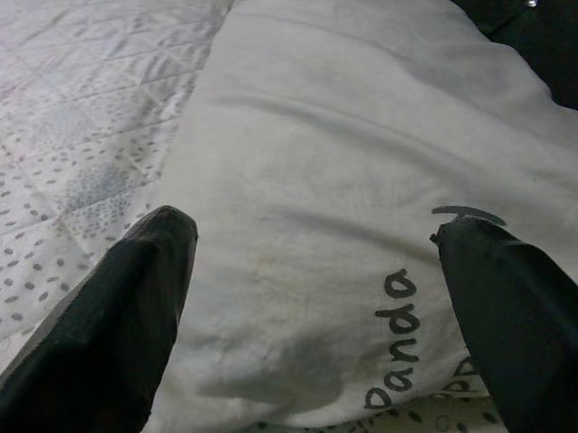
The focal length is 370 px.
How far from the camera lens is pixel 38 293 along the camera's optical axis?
0.968ft

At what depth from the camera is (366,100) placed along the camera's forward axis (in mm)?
228

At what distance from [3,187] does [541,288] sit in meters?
0.46

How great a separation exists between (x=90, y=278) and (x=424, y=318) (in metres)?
0.17

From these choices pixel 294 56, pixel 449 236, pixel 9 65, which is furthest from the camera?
pixel 9 65

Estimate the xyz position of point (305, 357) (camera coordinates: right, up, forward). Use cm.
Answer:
(0.9, -7.6, 19.9)

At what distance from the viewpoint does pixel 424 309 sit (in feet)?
0.62

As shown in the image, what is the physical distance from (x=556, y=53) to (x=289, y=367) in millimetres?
380

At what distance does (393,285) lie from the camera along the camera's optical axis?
19.0cm

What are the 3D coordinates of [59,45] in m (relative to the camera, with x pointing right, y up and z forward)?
(-0.388, 0.289, 0.623)

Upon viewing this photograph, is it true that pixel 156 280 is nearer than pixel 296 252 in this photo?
Yes

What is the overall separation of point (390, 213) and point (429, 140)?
1.94 inches

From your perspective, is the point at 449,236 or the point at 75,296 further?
the point at 449,236

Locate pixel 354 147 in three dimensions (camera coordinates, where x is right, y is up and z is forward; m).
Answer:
(0.038, 0.039, 0.211)

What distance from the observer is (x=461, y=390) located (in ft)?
0.71

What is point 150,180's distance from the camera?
0.41 m

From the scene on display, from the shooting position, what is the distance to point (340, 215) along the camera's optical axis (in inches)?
7.74

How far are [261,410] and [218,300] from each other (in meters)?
0.07

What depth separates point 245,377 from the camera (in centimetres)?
20.5

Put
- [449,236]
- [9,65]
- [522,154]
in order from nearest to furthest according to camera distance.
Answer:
1. [449,236]
2. [522,154]
3. [9,65]

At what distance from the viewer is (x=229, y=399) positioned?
21.0 centimetres

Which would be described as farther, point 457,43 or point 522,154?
point 457,43

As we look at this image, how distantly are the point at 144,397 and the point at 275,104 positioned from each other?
20.6 cm
